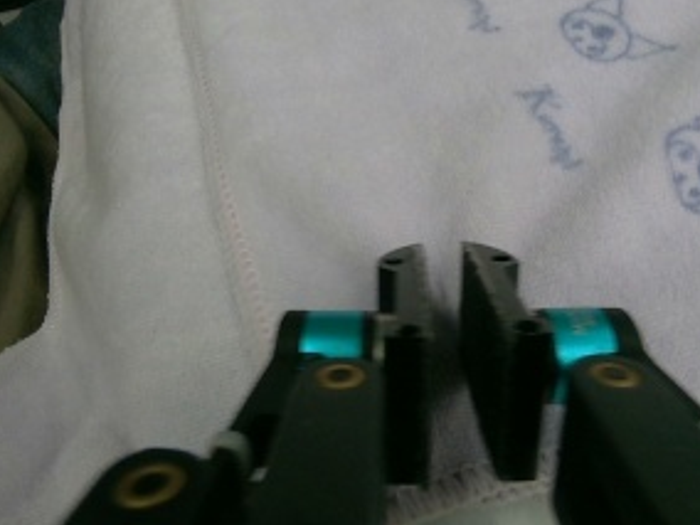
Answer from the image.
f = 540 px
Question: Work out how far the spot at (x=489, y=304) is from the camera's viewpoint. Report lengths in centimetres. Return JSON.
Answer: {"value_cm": 8.9}

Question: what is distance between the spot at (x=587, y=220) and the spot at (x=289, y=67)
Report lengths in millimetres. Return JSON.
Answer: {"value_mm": 110}

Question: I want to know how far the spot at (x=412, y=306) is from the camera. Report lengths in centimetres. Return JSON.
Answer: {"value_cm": 8.8}

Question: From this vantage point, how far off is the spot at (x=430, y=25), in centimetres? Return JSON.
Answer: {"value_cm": 18.3}

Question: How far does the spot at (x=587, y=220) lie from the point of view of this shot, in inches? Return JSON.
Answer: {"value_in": 5.3}

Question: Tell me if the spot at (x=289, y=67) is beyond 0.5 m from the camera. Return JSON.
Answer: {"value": false}

